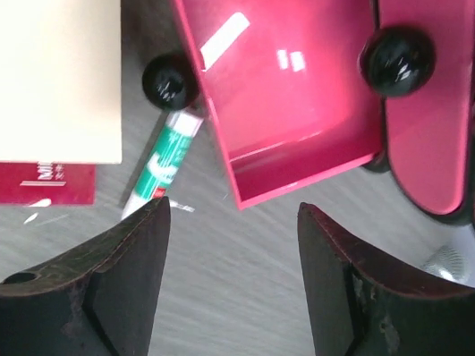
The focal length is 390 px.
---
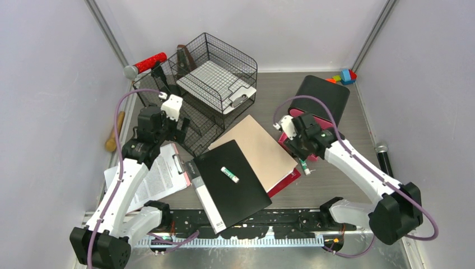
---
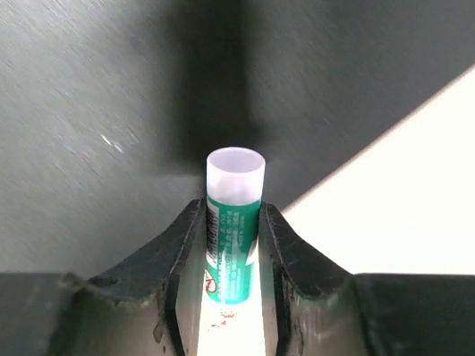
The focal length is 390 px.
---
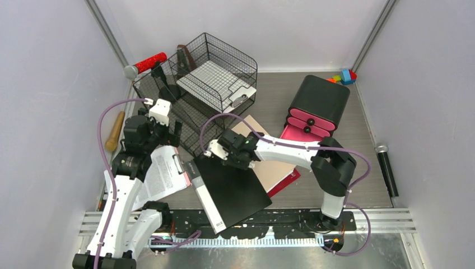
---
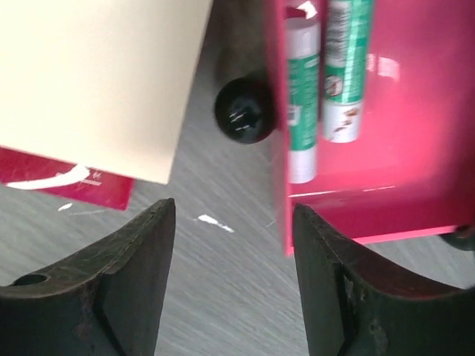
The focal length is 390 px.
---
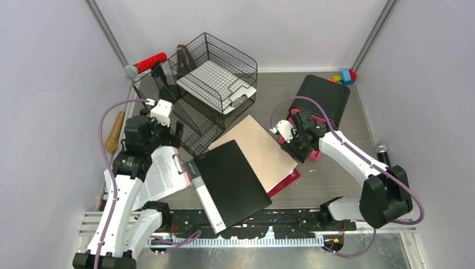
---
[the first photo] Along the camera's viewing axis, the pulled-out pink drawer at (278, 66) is 24 cm out.
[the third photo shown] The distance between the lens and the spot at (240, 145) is 17 cm.
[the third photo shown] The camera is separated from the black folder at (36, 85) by 14 cm.
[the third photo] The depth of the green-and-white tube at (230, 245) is 14 cm.
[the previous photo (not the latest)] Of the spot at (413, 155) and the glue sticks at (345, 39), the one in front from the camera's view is the glue sticks at (345, 39).
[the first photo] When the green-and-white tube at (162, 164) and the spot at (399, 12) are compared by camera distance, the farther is the green-and-white tube at (162, 164).
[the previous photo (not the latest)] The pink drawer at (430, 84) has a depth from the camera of 20 cm.
